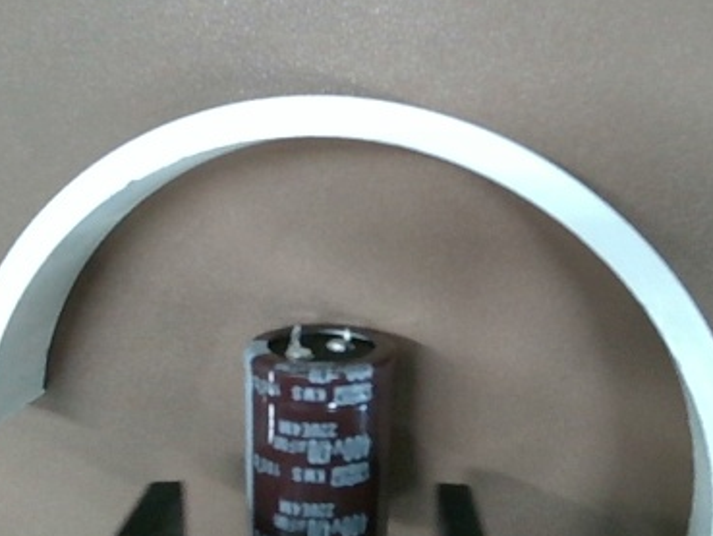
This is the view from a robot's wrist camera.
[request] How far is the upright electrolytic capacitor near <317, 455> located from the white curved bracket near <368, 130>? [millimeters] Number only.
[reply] 61
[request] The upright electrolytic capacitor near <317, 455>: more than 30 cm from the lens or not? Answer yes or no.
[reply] no
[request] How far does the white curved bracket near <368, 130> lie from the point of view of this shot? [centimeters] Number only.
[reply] 13.2
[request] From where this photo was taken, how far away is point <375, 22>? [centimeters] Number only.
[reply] 14.8
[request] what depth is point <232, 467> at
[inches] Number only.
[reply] 6.9
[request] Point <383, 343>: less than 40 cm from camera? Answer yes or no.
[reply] yes
